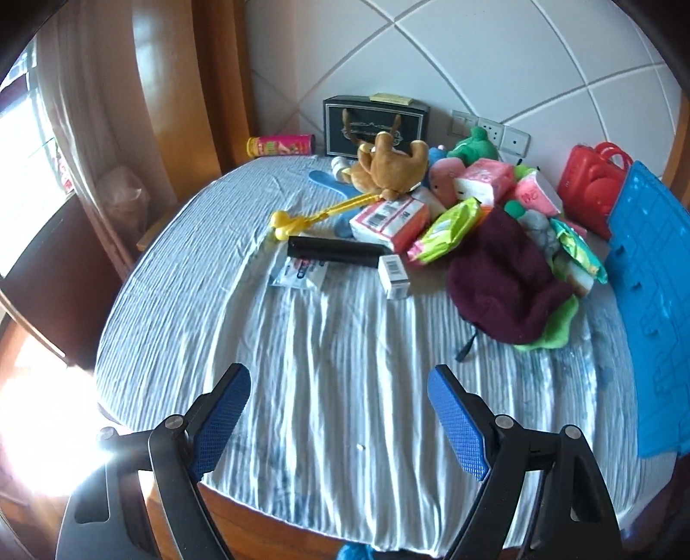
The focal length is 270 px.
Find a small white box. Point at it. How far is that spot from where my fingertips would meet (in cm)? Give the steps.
Where the fingertips would meet: pixel (339, 363), depth ~ 13.1 cm
Small white box: pixel (394, 276), depth ~ 37.6 cm
Forward = object depth - fingertip depth = 37.6 - 13.1 = 24.5 cm
Right of the fingertips ~ 7.9 cm
Down from the fingertips ~ -6.1 cm
Distance = sqrt(forward**2 + right**2 + down**2) = sqrt(24.5**2 + 7.9**2 + (-6.1)**2) = 26.5 cm
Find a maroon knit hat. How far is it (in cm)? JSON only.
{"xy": [504, 279], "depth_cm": 33.4}
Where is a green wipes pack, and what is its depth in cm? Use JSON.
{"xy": [448, 230], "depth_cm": 34.8}
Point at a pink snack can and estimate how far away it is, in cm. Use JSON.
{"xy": [280, 145], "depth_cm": 69.7}
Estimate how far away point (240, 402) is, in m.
0.099
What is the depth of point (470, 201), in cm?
39.3
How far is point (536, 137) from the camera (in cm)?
53.5
